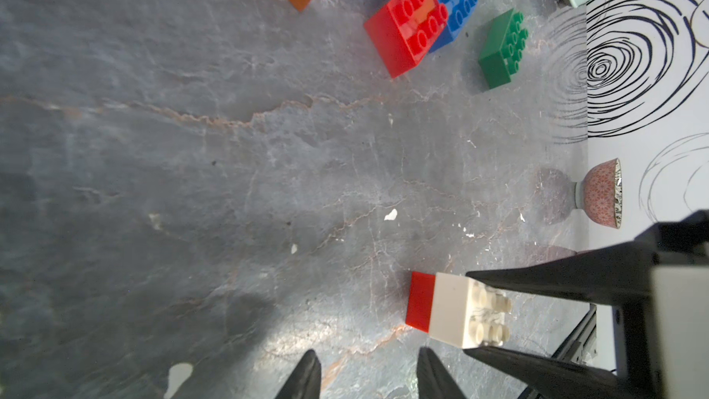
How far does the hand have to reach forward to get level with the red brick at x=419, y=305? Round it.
5 cm.

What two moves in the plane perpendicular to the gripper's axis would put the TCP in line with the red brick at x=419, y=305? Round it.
Right: 3 cm and down: 3 cm.

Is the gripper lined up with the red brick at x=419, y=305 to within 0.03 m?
Nope.

